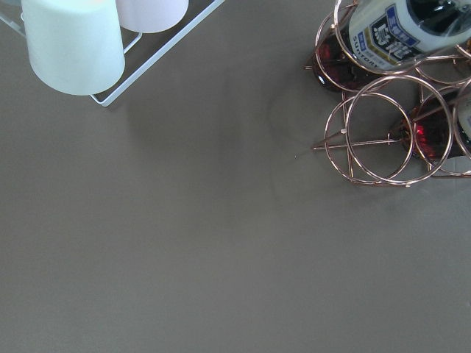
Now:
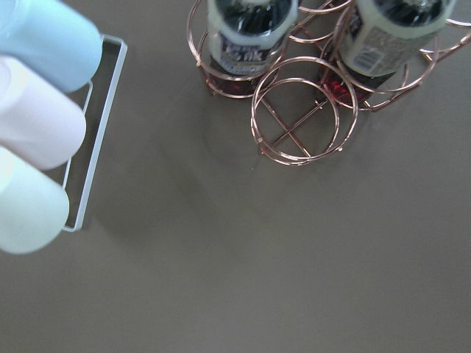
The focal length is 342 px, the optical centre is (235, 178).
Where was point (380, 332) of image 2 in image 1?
out of view
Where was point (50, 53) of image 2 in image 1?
out of view
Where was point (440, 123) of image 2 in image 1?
out of view
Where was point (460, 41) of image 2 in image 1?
out of view
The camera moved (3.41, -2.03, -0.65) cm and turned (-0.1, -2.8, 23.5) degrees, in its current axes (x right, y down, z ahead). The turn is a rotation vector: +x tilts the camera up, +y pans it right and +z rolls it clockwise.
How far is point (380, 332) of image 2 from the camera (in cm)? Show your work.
Same point in image 1: out of view, so can't triangulate
Estimated depth ≈ 38.1 cm
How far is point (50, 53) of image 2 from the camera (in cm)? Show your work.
Same point in image 1: out of view, so can't triangulate
Estimated depth ≈ 26.6 cm
